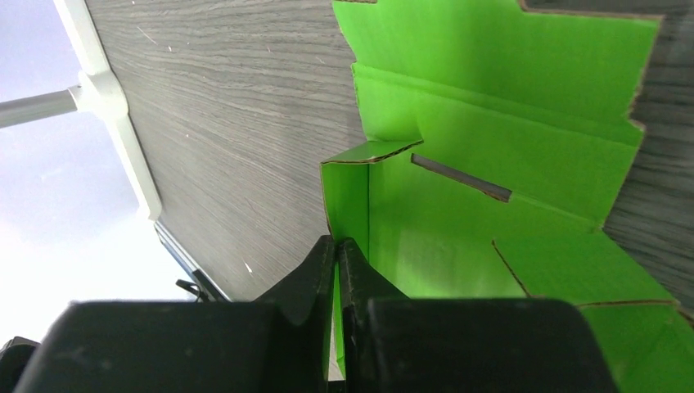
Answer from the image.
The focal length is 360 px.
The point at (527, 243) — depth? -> 7.9 centimetres.
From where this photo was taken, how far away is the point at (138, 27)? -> 27.4 centimetres.
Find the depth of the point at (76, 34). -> 36.6 centimetres.
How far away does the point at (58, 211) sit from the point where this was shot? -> 54.5 centimetres.
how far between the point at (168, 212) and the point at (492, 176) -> 50.9 centimetres.
